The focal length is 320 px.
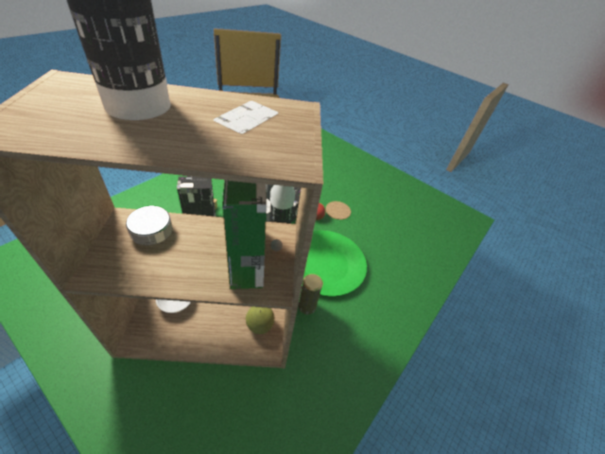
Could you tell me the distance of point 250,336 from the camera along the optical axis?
849 mm

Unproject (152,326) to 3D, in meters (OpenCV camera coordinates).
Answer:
(-0.392, 0.261, 0.836)

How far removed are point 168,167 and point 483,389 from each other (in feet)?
5.589

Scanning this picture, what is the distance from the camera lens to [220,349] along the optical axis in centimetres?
81.6

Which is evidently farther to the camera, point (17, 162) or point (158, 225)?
point (158, 225)

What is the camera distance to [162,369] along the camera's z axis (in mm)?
776

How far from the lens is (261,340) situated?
0.844m

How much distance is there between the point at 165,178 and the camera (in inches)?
49.59

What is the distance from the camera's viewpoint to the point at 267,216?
3.656ft

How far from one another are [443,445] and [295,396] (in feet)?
3.073

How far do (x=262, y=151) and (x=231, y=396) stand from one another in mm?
612

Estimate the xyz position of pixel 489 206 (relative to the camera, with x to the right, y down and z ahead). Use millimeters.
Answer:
(1432, -156, 2449)

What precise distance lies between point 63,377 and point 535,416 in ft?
5.919

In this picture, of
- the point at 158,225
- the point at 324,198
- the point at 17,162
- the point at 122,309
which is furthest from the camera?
the point at 324,198

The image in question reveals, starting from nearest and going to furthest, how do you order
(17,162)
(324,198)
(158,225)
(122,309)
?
(17,162), (158,225), (122,309), (324,198)

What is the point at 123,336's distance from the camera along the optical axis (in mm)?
810

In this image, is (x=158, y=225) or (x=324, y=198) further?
(x=324, y=198)

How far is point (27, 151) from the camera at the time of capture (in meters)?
0.361

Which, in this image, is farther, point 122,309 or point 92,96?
point 122,309

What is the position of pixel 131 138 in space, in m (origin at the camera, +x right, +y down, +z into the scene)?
(-0.215, -0.111, 0.402)

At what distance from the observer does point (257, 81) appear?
2.228m

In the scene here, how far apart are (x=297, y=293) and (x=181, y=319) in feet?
1.498

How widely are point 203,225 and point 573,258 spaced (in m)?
2.522
